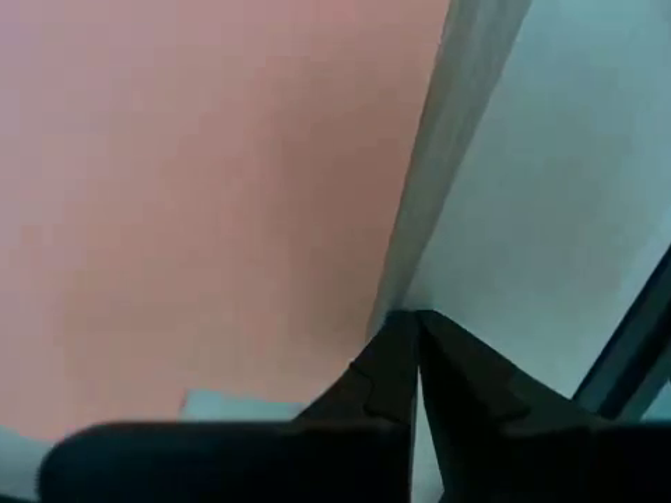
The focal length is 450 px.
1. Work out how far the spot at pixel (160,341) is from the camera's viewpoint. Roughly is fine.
5 inches
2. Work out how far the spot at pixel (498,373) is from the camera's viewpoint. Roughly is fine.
3 inches
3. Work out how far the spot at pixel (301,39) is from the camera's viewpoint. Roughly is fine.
3 inches
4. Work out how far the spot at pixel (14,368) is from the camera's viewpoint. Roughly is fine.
5 inches
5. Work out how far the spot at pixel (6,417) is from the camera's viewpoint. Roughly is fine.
5 inches
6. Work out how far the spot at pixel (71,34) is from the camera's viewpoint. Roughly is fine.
4 inches
